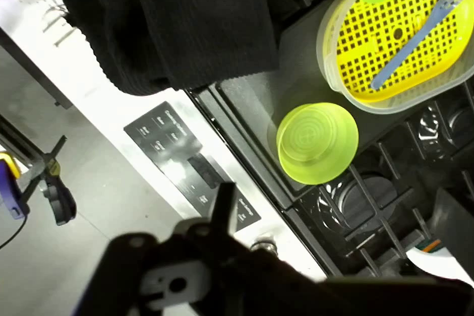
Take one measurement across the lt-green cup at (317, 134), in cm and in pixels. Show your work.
Actual size ≈ 12.1 cm
Edges: (317, 103), (317, 184)
Size in the image = 184 − 103 = 81 px
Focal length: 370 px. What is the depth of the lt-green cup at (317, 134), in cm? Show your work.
Distance = focal length × actual size / size in the image = 370 × 12.1 / 81 = 55.3 cm
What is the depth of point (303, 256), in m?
0.678
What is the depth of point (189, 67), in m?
0.396
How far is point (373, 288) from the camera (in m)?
0.095
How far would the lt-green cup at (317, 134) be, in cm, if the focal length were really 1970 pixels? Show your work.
Distance = focal length × actual size / size in the image = 1970 × 12.1 / 81 = 294.3 cm
